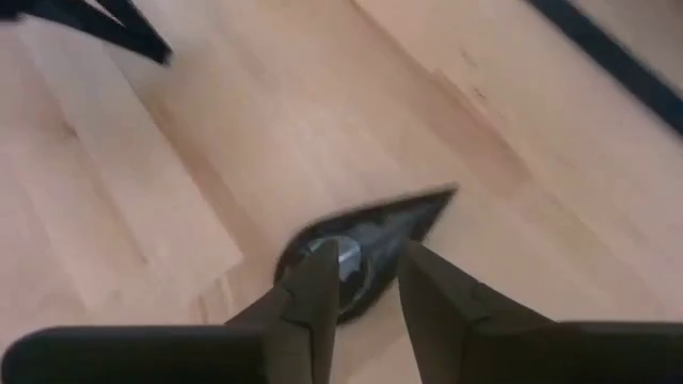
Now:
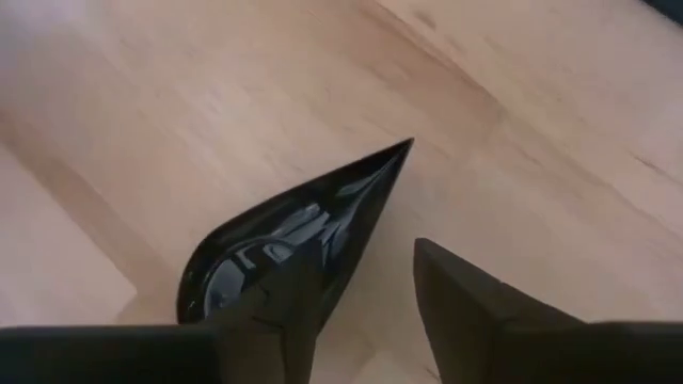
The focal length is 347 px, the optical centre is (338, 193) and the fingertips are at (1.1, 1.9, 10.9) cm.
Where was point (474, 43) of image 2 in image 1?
[515, 120]
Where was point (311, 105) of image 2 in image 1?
[385, 144]
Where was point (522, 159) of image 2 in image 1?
[538, 211]
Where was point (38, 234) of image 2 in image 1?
[180, 204]
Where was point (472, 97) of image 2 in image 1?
[507, 160]
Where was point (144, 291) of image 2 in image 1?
[249, 259]
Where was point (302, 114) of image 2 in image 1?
[379, 150]
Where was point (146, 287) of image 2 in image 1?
[251, 256]
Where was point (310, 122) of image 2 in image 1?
[384, 156]
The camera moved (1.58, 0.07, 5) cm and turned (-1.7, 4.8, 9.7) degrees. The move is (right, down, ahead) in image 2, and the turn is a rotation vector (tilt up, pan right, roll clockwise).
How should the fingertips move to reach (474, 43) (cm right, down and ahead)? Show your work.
In image 1: (515, 120)
Lens distortion: small
Without the rotation = (515, 120) rotated by (1.7, -4.8, -9.7) degrees = (466, 86)
Shift in y = 86 − 43 = 43 px
Pixels from centre = 86 − 193 = -107 px
Depth = (focal length × move down − pixels from centre × move ahead) / shift = (347 × 0.07 − (-107) × 5) / 43 = (24.29 − (-535)) / 43 = 559.29 / 43 = 13.0 cm
Right of the camera = (x − centre x) × depth / focal length = (474 − 338) × 13.0 / 347 = 5.1 cm
Down from the camera = (y − centre y) × depth / focal length = (43 − 193) × 13.0 / 347 = -5.6 cm
Offset = (right, down, depth) − fingertips = (5.1, -5.6, 13.0) − (1.1, 1.9, 10.9) = (4.0, -7.5, 2.1) cm
Between the fingers? no
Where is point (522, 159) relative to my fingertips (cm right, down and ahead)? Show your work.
In image 1: (538, 211)
Lens distortion: small
Without the rotation = (538, 211) rotated by (1.7, -4.8, -9.7) degrees = (500, 170)
Shift in x = 500 − 522 = -22 px
Pixels from centre = 500 − 338 = 162 px
Depth = (focal length × move right − pixels from centre × move ahead) / shift = (347 × 1.58 − 162 × 5) / (-22) = (548.26 − 810) / (-22) = -261.74 / (-22) = 11.9 cm
Right of the camera = (x − centre x) × depth / focal length = (522 − 338) × 11.9 / 347 = 6.3 cm
Down from the camera = (y − centre y) × depth / focal length = (159 − 193) × 11.9 / 347 = -1.2 cm
Offset = (right, down, depth) − fingertips = (6.3, -1.2, 11.9) − (1.1, 1.9, 10.9) = (5.2, -3.1, 1.0) cm
Between the fingers? no
